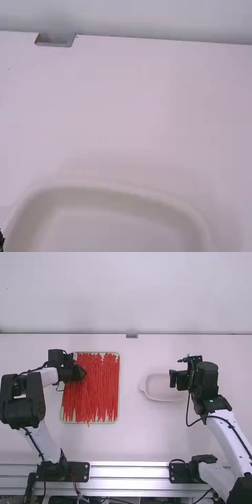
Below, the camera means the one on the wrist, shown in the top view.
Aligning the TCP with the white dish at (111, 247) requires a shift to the left.
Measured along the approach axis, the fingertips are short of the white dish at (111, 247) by 12.8 cm.
